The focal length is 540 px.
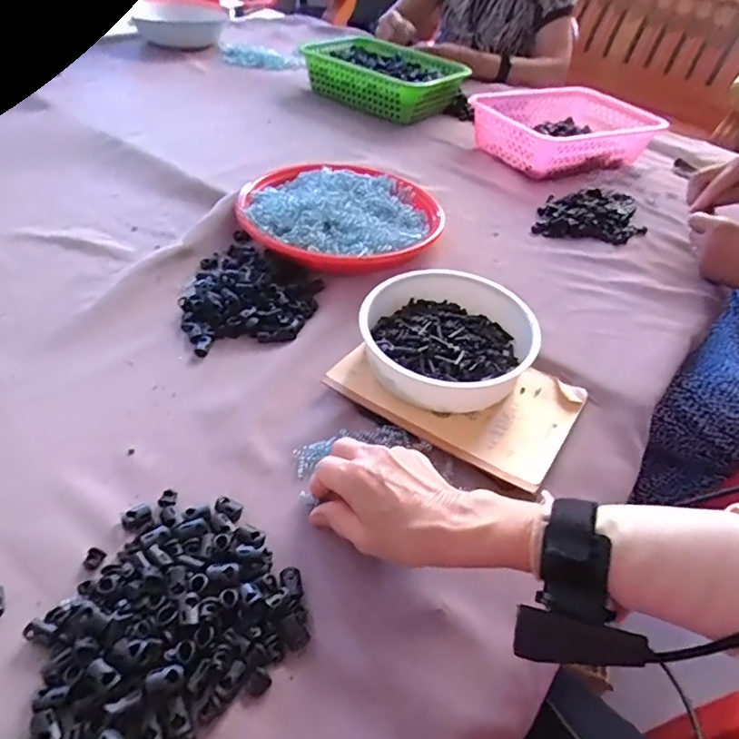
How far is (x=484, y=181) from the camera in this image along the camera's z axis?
85.6cm

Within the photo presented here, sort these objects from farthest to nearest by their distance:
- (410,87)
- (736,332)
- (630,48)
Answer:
(630,48) → (410,87) → (736,332)

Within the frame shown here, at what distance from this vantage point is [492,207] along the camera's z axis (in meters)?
0.768

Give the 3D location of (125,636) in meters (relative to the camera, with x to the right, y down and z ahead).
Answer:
(-0.140, 0.154, 0.309)

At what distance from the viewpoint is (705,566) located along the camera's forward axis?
0.898 ft

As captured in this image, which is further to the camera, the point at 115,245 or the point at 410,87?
the point at 410,87

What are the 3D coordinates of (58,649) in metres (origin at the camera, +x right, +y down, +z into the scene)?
(-0.182, 0.163, 0.313)

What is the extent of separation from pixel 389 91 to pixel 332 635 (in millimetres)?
898

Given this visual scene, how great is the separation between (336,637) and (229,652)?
66mm

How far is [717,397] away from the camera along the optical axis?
701 millimetres

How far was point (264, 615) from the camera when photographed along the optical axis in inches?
13.08

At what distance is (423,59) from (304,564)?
1.027 meters

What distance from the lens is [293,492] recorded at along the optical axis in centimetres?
41.3

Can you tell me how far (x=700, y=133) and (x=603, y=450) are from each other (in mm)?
2479

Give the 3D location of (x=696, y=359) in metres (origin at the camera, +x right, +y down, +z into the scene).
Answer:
(0.463, -0.015, 0.759)

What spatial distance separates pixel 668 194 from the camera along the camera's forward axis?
2.990 feet

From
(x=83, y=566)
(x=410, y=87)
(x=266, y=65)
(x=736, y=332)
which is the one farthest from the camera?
(x=266, y=65)

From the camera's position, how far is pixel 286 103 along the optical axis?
3.329ft

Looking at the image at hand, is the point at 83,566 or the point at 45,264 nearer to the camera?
the point at 83,566

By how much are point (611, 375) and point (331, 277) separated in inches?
12.35

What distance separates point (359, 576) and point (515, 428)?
0.636 feet

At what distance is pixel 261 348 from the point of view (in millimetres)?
530

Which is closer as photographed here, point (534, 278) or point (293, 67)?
point (534, 278)
